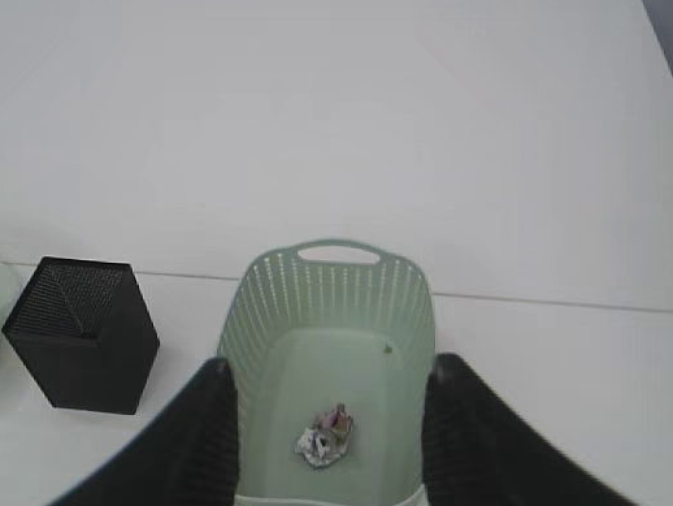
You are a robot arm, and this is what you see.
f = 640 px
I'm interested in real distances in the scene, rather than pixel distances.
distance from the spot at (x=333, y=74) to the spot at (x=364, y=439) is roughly 0.51 m
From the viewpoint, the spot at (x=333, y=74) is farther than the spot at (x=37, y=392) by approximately 0.29 m.
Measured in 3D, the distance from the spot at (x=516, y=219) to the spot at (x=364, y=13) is 0.44 m.
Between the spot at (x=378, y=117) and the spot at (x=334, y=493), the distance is 0.46 m.
